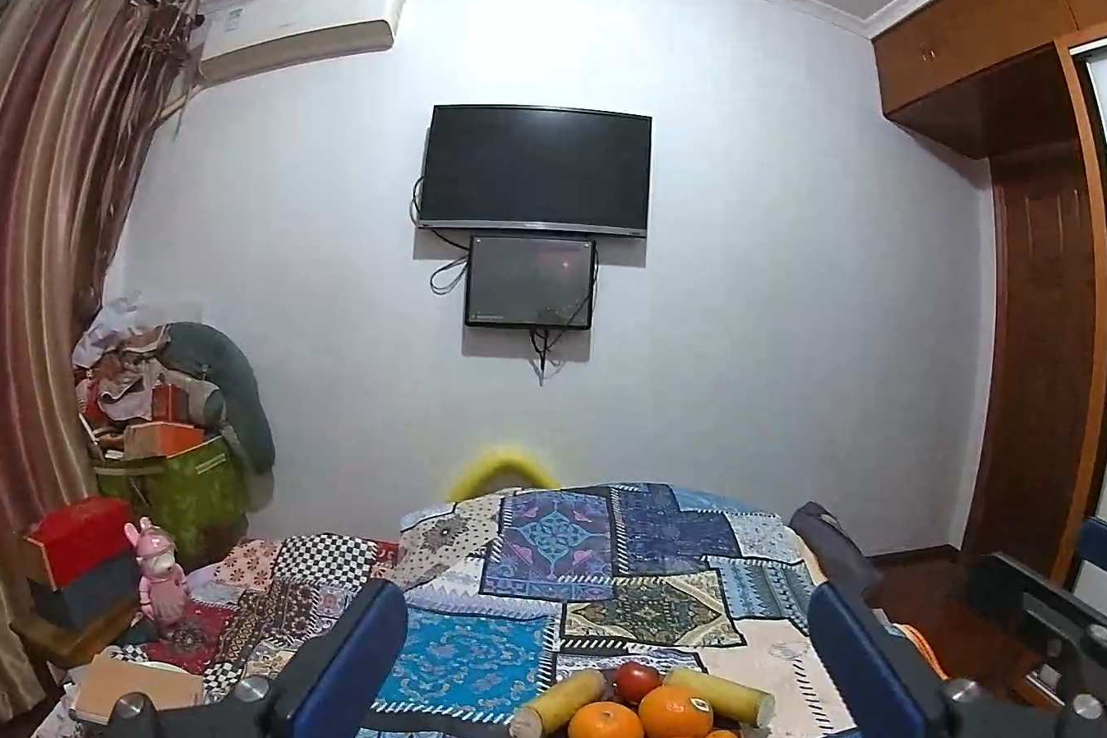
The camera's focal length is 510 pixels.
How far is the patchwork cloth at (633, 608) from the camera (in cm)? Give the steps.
True size ≈ 23.5 cm
Opposite edges: (566, 608), (725, 608)
Size in pixels = 725 − 566 = 159 px
Distance = focal length × true size / size in pixels = 510 × 23.5 / 159 = 75.4 cm
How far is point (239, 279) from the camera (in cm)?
137.0
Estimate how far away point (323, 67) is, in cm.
125.6
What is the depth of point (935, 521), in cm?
207.9
